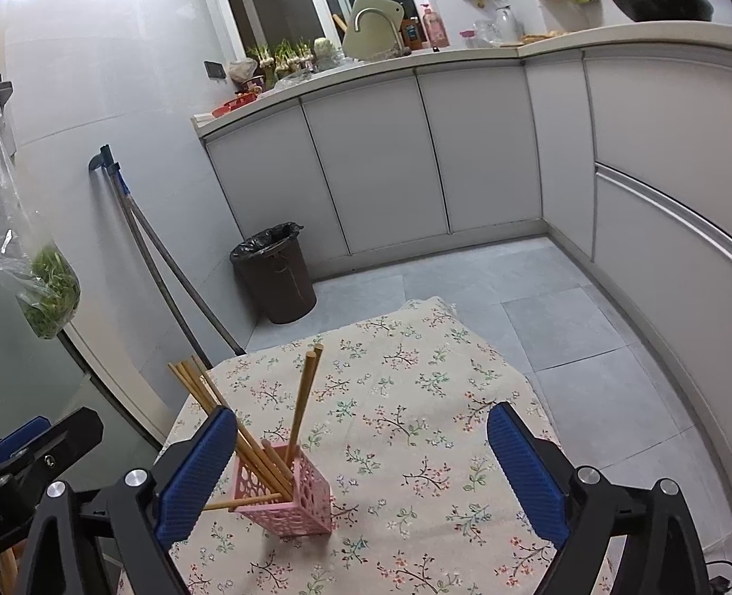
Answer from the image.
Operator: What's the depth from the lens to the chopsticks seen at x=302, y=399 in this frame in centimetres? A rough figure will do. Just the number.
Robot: 26
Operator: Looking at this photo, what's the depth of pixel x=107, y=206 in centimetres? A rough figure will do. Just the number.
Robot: 58
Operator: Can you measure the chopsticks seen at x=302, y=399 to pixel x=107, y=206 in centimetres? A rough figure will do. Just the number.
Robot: 72
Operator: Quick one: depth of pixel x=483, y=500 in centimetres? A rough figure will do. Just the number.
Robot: 28
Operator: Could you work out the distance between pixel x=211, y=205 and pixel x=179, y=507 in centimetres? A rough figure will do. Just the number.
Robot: 119
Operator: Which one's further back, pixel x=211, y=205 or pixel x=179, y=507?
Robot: pixel x=211, y=205
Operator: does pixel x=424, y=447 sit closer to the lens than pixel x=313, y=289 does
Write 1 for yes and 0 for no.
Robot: 1
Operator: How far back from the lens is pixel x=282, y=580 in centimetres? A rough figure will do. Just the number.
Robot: 25
